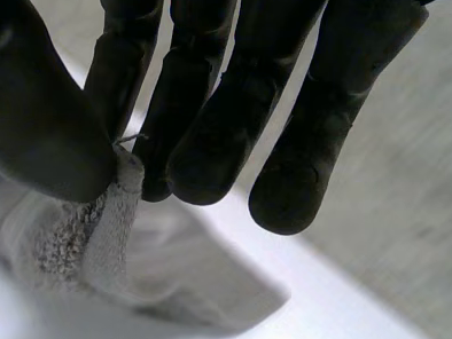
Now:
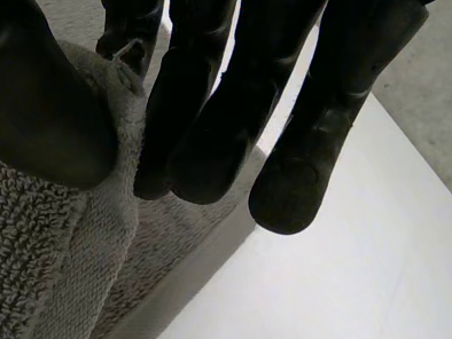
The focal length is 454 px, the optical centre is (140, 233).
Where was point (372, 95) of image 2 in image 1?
[355, 285]
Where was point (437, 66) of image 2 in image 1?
[408, 253]
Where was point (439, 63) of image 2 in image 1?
[409, 250]
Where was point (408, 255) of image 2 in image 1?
out of view
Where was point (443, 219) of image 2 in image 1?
out of view
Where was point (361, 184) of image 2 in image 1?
out of view
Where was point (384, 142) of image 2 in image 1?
[386, 335]
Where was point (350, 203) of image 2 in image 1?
out of view
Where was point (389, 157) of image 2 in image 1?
out of view
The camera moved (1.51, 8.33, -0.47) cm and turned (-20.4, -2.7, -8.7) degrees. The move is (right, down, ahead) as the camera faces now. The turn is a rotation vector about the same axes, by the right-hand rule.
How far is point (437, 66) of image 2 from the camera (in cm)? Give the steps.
In image 1: (408, 253)
Lens distortion: too large to triangulate
Depth ≈ 54.3 cm
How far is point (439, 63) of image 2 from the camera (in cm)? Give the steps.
In image 1: (409, 250)
Lens distortion: too large to triangulate
Depth ≈ 53.9 cm
